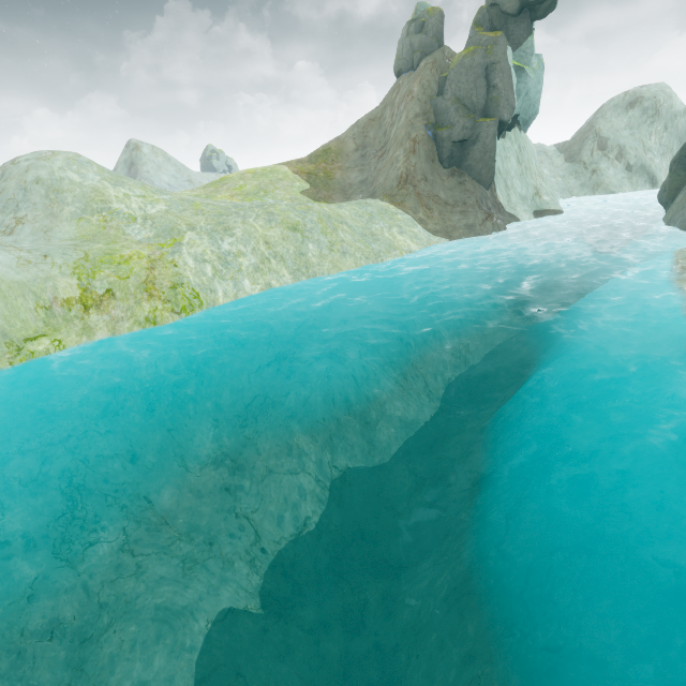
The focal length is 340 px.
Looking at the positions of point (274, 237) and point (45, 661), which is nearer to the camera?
point (45, 661)

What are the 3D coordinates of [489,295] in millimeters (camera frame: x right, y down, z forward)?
(10244, -3340, 24016)

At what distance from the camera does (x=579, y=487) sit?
25.2 feet

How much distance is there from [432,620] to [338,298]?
14464 millimetres

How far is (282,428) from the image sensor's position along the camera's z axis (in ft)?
46.2

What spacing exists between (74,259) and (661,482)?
21.0 meters

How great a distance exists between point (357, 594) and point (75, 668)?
7.74 meters

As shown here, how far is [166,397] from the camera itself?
1349cm

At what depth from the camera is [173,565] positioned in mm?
10258

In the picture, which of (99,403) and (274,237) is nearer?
(99,403)

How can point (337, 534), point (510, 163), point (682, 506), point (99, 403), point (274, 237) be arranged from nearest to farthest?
point (682, 506) < point (99, 403) < point (337, 534) < point (274, 237) < point (510, 163)

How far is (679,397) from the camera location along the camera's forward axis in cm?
780

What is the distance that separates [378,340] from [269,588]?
11277mm

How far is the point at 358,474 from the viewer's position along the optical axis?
1480cm

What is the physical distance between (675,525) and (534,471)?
2.85 metres

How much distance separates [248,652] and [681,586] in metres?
10.3

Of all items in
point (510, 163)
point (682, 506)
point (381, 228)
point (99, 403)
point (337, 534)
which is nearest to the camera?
point (682, 506)

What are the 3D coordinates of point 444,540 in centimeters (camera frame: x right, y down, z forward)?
(328, 641, 1112)

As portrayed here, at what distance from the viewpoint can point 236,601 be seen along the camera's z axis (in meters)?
10.3

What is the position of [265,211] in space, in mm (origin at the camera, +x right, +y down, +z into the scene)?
(-4733, -7997, 20891)

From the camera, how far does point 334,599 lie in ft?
38.4

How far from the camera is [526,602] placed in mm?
6996
